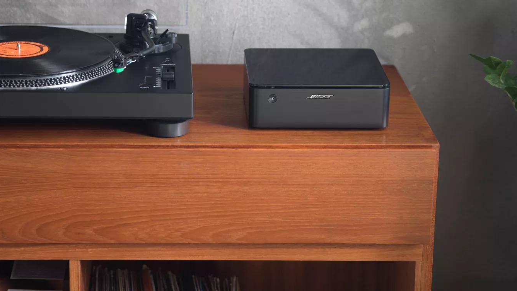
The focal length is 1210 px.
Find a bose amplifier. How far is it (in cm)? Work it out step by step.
Location: (315, 88)
Opposite edges: (244, 85), (389, 91)
Size in pixels = sqrt((389 - 244)**2 + (91 - 85)**2) = 145 px
Real size ~ 21.8 cm
Distance = focal length * real size / size in pixels = 1210 * 21.8 / 145 = 181.9 cm
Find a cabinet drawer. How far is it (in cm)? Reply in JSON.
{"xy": [121, 193], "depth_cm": 179.4}
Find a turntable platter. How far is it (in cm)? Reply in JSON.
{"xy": [16, 57], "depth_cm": 182.4}
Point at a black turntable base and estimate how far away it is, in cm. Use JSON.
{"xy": [40, 79], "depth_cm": 175.4}
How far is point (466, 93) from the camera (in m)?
2.220
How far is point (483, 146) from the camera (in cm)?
224.7
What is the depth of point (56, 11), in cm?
208.3
